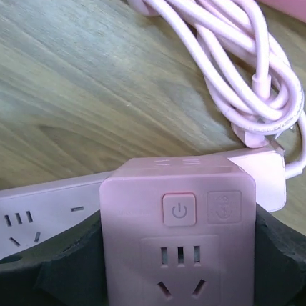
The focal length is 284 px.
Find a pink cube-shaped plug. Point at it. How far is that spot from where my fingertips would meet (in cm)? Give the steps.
Where the fingertips would meet: pixel (182, 205), depth ≈ 14.9 cm
Pink cube-shaped plug: pixel (177, 238), depth ≈ 10.5 cm
Ahead = object depth - fingertip depth = 10.5 - 14.9 = -4.4 cm
Right of the fingertips ≈ 0.0 cm
Down from the fingertips ≈ 0.7 cm
Distance = √(ahead² + right² + down²) = √((-4.4)² + 0.0² + 0.7²) = 4.5 cm
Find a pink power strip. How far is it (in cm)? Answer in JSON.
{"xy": [27, 220], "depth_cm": 17.0}
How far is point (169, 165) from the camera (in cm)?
13.1
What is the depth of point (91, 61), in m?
0.179
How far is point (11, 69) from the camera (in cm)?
17.3
